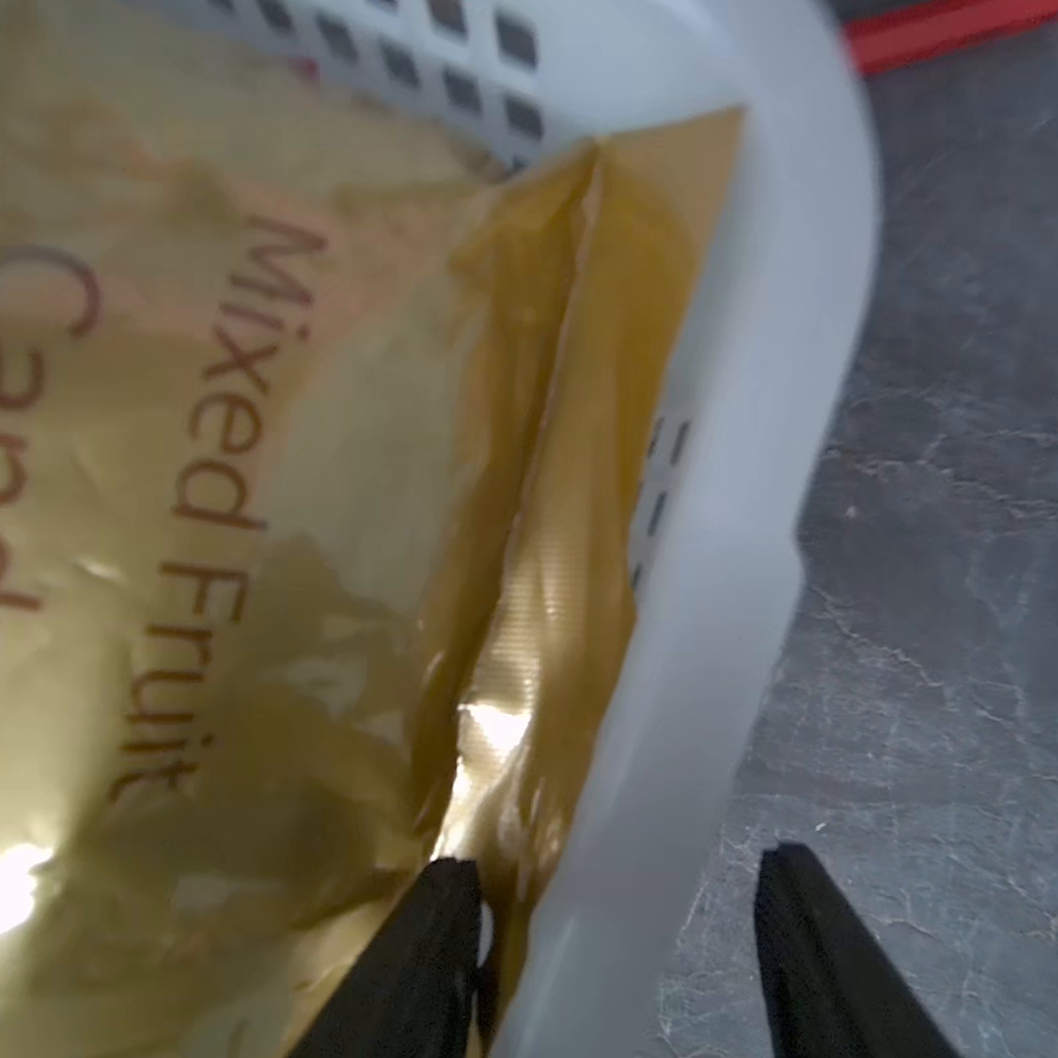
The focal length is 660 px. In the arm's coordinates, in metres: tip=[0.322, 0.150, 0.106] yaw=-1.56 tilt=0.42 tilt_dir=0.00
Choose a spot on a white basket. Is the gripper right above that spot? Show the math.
White basket: at (545, 53)
Going straight down, the gripper lands at: (622, 907)
Offset right in the image ≈ -0.011 m
Offset up in the image ≈ 0.113 m
Image right, in the arm's axes = (cos(yaw), sin(yaw)) = (cos(-1.56), sin(-1.56)) = (0.011, -1.000)
Image up, in the arm's axes = (-sin(yaw), cos(yaw)) = (1.000, 0.011)
Move = offset right * image right + offset up * image up = -0.011 * (0.011, -1.000) + 0.113 * (1.000, 0.011) = (0.113, 0.012) m
Target = tip + move = (0.322, 0.150) + (0.113, 0.012) = (0.435, 0.162) m
Distance to move = sqrt(0.113^2 + 0.012^2) = 0.114 m
Lined up (within 0.02 m)? 0.114 >= 0.02, so no
